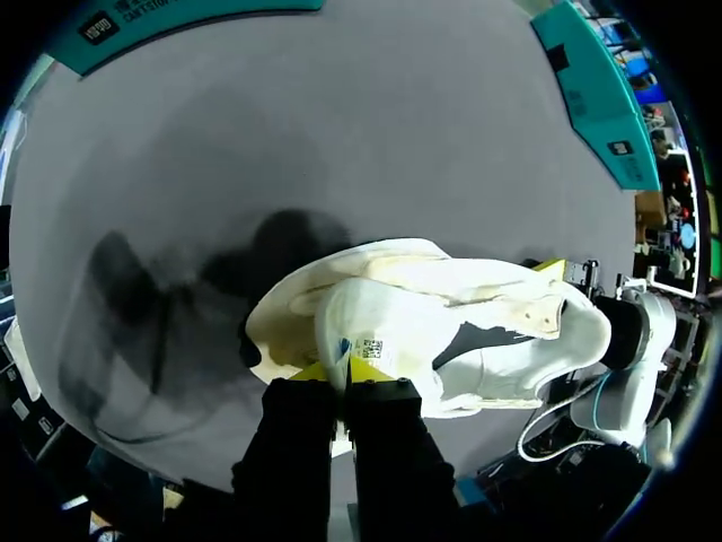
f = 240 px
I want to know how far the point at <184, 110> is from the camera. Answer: approximately 5.0 inches
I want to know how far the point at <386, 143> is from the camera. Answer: approximately 6.5 inches
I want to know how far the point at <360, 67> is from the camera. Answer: approximately 5.8 inches
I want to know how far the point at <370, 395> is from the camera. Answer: approximately 3.0 inches
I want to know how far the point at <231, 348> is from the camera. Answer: approximately 6.5 inches
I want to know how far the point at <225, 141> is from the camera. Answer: approximately 5.6 inches
